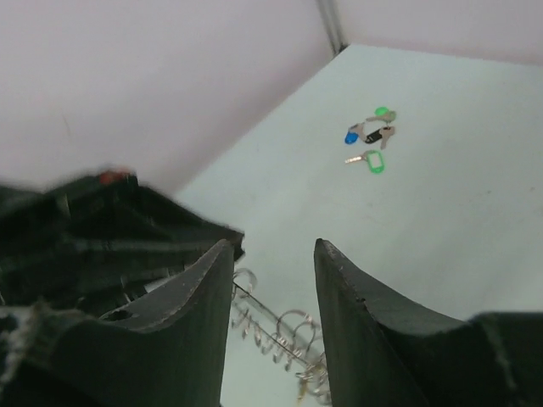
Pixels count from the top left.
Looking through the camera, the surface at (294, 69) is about 88.6cm away.
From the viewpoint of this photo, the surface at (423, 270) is 44.2cm away.
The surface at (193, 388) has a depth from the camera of 7.7cm.
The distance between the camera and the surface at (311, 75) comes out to 92.2cm.
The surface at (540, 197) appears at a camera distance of 44.5cm.
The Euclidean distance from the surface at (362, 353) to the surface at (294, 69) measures 89.0cm.
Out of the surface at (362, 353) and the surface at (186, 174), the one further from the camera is the surface at (186, 174).
